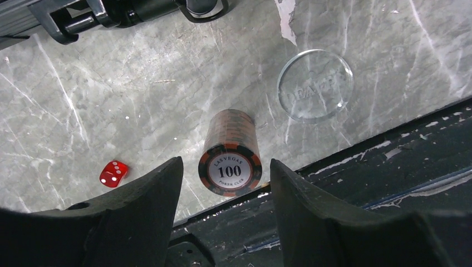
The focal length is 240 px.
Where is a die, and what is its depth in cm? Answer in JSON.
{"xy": [113, 174], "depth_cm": 21.3}
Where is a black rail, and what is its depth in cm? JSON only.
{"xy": [389, 167], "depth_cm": 22.0}
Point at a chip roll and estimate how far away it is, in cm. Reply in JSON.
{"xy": [231, 153], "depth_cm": 14.4}
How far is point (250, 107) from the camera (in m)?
0.200
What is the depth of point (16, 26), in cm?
13.3
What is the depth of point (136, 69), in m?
0.189
